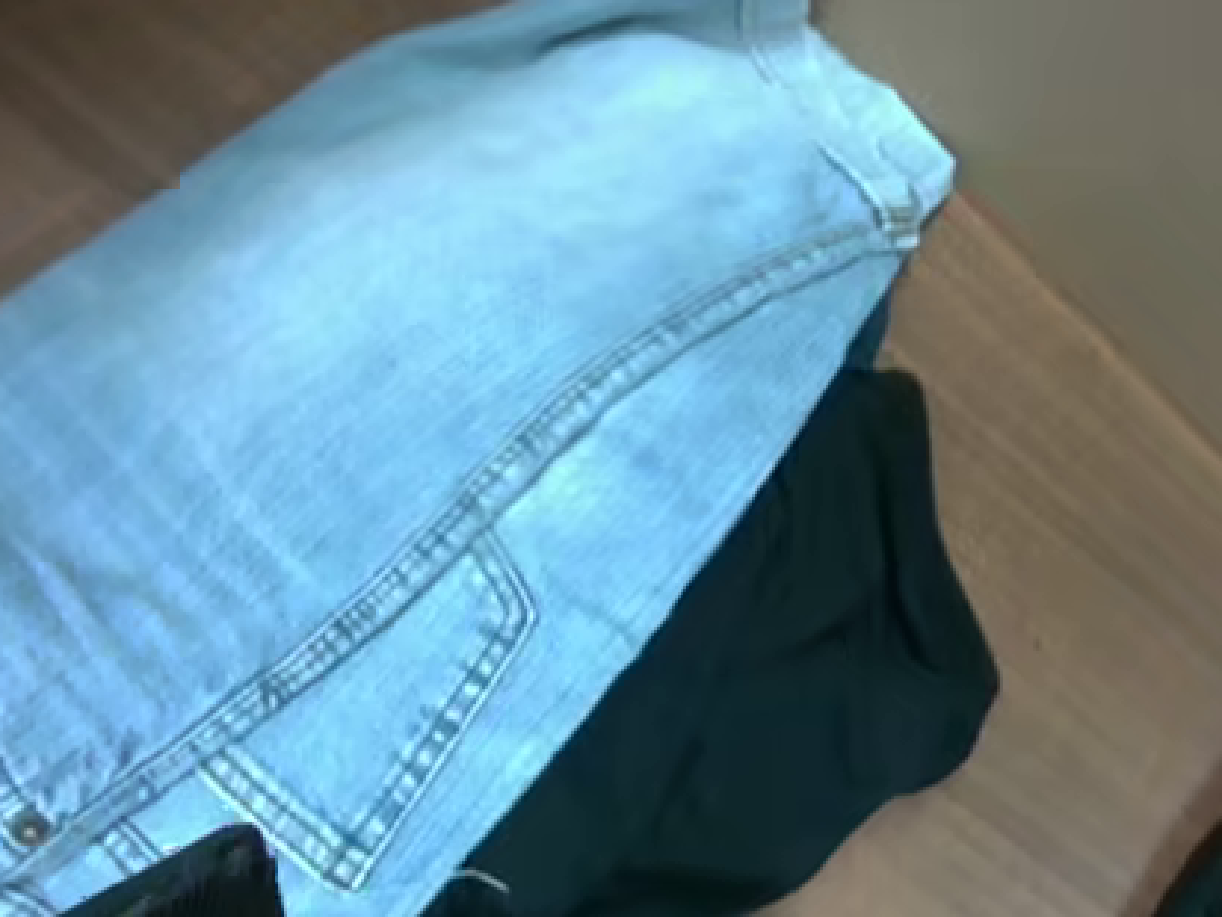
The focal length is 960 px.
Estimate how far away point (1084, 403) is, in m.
0.49
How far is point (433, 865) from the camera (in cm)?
30.4
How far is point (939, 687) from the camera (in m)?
0.38
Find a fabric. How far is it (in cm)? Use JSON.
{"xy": [264, 528], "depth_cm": 30.8}
